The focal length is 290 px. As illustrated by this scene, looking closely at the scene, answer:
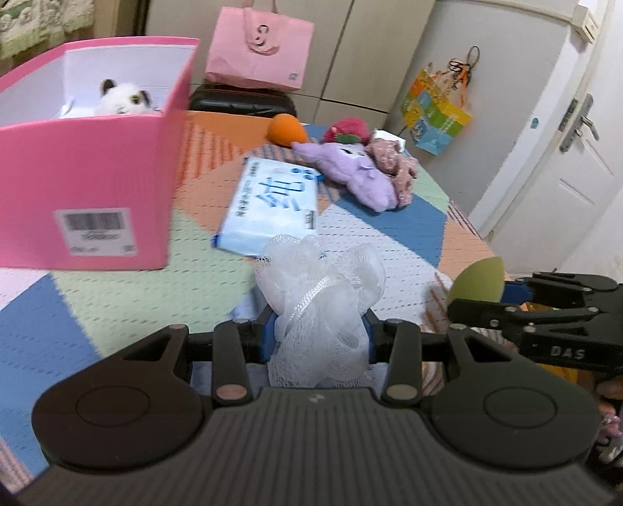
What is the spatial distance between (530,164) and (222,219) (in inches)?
35.24

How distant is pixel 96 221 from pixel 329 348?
143mm

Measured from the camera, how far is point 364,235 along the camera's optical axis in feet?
0.902

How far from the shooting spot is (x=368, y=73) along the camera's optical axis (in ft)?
3.447

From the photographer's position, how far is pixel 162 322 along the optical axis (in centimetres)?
15.5

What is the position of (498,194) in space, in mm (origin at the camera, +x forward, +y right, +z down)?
(769, 578, -140)

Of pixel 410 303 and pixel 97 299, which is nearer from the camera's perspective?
pixel 97 299

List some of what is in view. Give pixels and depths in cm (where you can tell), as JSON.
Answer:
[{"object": "black-and-white plush", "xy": [121, 101], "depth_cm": 20.3}, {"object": "open pink box", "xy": [90, 171], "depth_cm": 11.0}, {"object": "purple plush", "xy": [351, 173], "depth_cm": 29.5}, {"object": "white mesh bath pouf", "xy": [321, 288]}, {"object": "black case", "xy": [241, 103], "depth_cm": 80.6}, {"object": "blue-and-white tissue pack", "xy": [273, 202], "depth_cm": 24.2}]

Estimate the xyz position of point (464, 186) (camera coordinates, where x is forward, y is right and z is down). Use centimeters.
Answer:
(84.0, 48.7, -17.3)

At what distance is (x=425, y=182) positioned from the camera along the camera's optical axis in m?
0.419

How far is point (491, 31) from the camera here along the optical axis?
64.9 cm

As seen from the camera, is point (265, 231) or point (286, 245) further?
point (265, 231)

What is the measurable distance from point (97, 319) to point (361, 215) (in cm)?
25.4

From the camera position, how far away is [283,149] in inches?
13.87

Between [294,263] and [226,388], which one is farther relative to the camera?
[294,263]

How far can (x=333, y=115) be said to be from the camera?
1166 millimetres

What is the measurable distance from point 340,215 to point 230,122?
0.217m

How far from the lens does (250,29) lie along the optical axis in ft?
2.399
